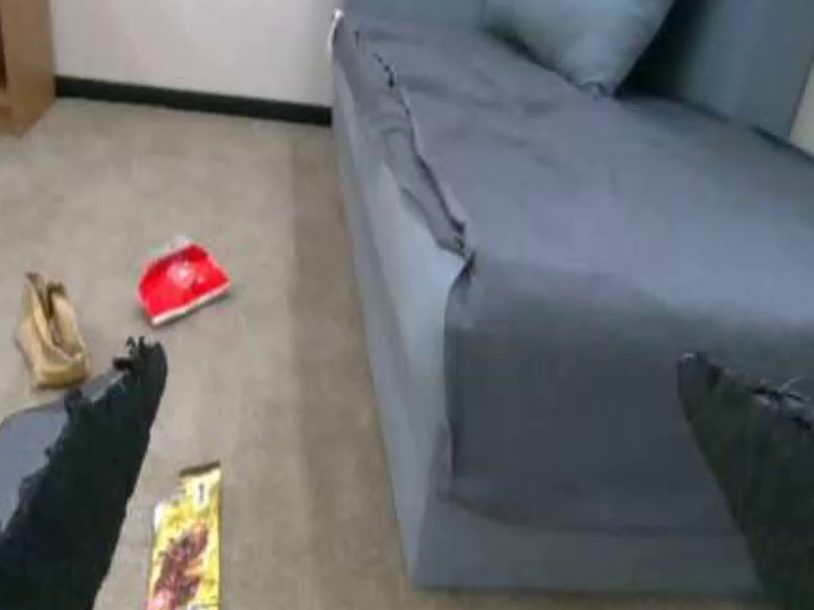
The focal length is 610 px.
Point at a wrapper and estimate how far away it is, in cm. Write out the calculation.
Location: (184, 567)
Edge pixels: (148, 567), (222, 567)
Size in pixels = 222 − 148 = 74 px
Actual size ≈ 7.9 cm
Depth = focal length × actual size / size in pixels = 610 × 7.9 / 74 = 65.1 cm
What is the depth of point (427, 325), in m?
0.550
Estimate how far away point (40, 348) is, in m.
0.867
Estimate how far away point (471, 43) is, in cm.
138.1
